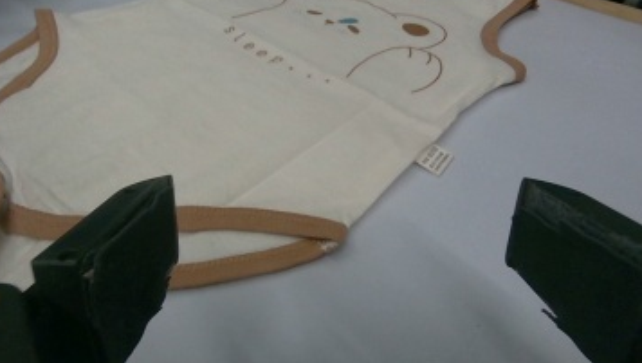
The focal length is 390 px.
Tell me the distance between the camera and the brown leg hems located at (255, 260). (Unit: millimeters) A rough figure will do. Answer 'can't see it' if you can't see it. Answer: 159 mm.
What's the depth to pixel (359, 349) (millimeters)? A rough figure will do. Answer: 139 mm.
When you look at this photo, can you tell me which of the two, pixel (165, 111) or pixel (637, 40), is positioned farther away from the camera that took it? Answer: Pixel (637, 40).
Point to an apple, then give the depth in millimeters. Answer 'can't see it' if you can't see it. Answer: can't see it
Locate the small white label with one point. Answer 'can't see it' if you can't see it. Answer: (435, 158)
